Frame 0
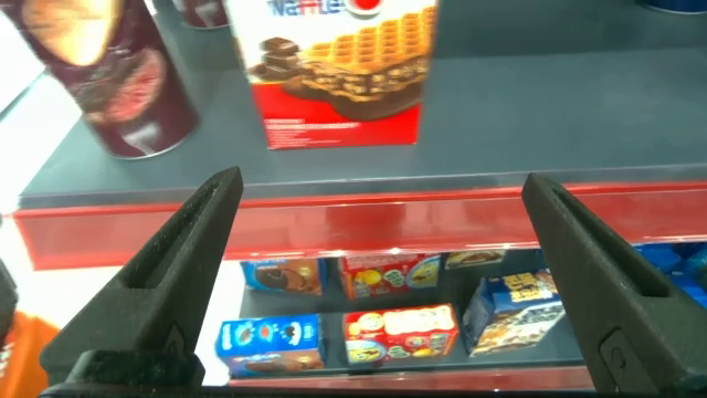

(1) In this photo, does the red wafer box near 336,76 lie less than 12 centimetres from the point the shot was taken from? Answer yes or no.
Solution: no
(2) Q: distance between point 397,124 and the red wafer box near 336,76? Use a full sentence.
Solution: The actual distance between point 397,124 and the red wafer box near 336,76 is close to 4.8 centimetres.
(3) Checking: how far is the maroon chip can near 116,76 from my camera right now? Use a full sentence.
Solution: From where the picture was taken, the maroon chip can near 116,76 is about 19.9 centimetres away.
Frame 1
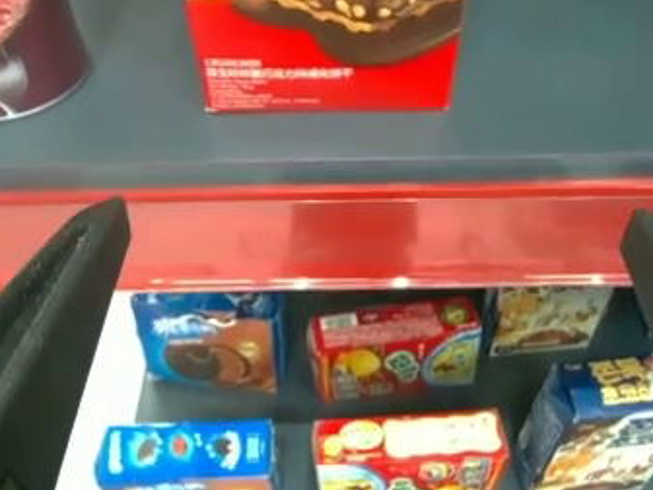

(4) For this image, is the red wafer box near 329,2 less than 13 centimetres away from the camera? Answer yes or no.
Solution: no
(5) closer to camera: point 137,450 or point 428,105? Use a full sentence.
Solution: Point 137,450 and point 428,105 differ in depth, and the closer of them is point 428,105.
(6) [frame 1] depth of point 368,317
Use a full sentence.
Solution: Along the camera's viewing axis, point 368,317 is 53.4 centimetres out.
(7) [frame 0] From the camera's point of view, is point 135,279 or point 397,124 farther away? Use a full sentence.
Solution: As for point 397,124 and point 135,279, the farther away is point 397,124.
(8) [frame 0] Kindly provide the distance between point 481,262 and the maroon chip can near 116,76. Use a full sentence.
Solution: Going straight from point 481,262 to the maroon chip can near 116,76 covers 54.1 centimetres.
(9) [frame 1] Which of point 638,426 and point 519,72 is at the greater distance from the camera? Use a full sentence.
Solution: Ranking point 638,426 and point 519,72 by depth, the farther comes out as point 638,426.
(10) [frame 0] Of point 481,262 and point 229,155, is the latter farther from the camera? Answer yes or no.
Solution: no
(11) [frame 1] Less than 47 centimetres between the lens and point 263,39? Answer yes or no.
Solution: yes
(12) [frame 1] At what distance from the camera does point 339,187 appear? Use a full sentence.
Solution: The estimated depth of point 339,187 from the camera is 22.8 centimetres.
